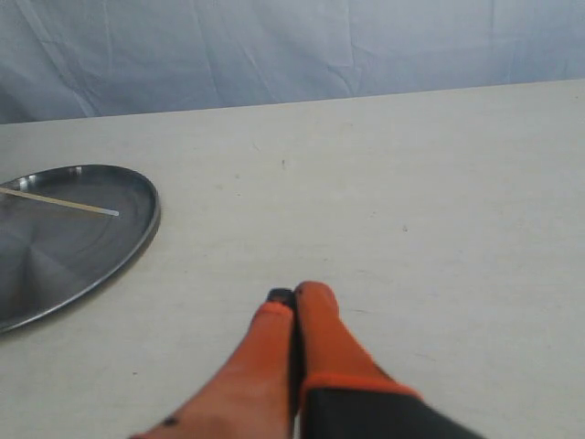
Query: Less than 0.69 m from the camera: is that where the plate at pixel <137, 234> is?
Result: Yes
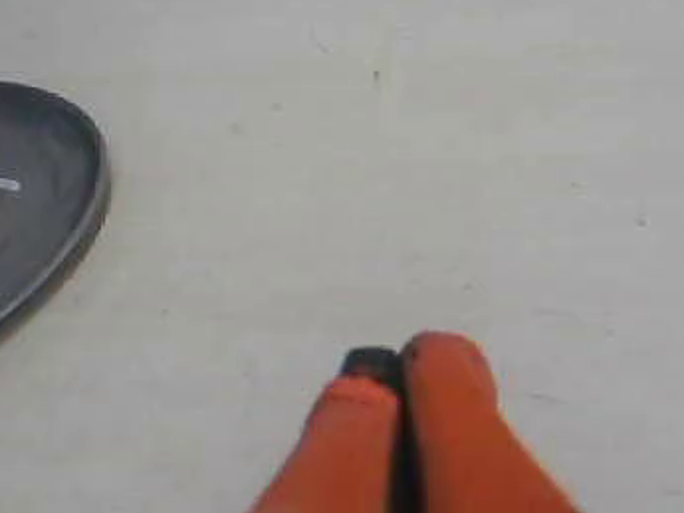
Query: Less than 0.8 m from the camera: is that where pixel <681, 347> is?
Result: Yes
